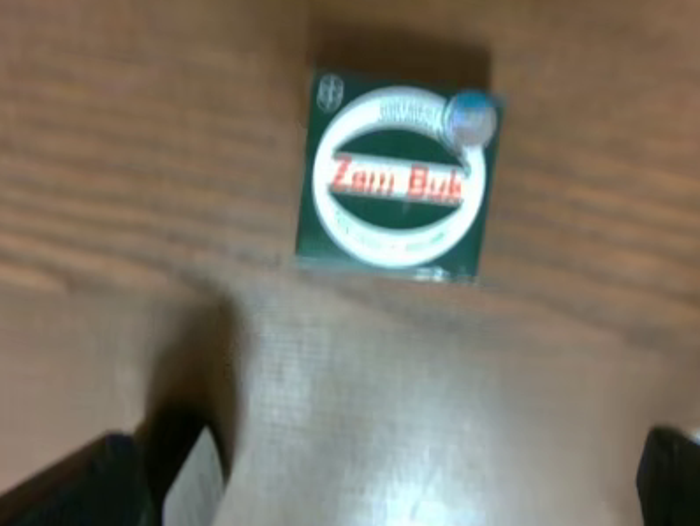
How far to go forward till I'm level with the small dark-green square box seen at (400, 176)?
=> That'd be 110 millimeters.
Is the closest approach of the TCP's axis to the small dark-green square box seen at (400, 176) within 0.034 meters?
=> Yep
